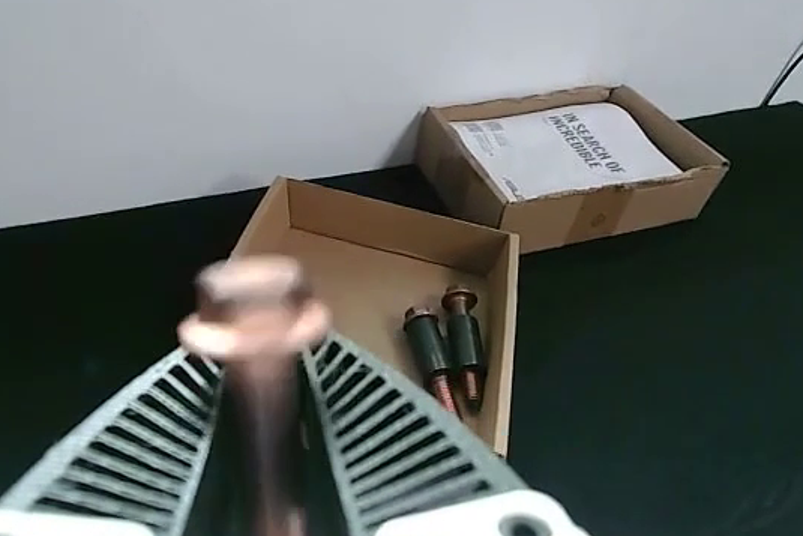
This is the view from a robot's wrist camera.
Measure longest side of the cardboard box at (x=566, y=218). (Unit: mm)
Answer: 208 mm.
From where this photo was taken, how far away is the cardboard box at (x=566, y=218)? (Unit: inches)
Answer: 18.0 in.
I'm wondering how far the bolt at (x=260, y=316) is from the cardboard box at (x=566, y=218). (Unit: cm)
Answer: 38.4 cm.
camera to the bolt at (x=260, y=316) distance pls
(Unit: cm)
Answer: 11.3 cm.
